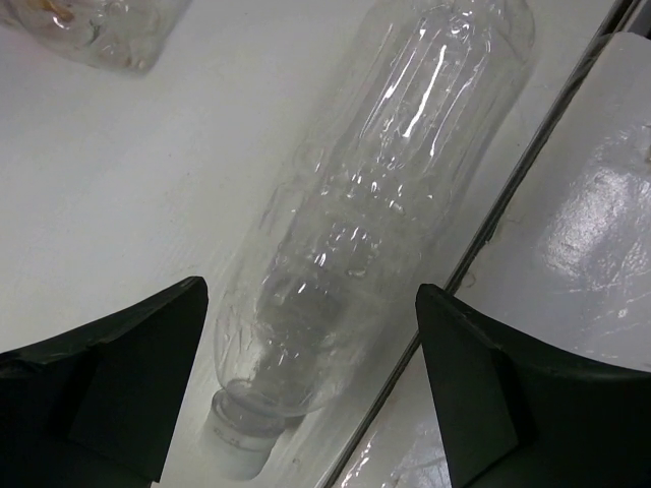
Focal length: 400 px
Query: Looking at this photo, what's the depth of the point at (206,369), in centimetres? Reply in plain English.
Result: From where the picture was taken, the point at (206,369) is about 19.7 cm away.
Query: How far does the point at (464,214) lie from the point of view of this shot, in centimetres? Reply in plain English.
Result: The range from the camera to the point at (464,214) is 18.3 cm.
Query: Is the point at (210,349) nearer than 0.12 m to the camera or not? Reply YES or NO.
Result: NO
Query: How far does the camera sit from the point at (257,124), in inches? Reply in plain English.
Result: From the viewpoint of this photo, the point at (257,124) is 8.0 in away.
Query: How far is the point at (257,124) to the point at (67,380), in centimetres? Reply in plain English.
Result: The distance of the point at (257,124) from the point at (67,380) is about 15.8 cm.
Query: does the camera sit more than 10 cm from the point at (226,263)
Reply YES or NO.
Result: YES
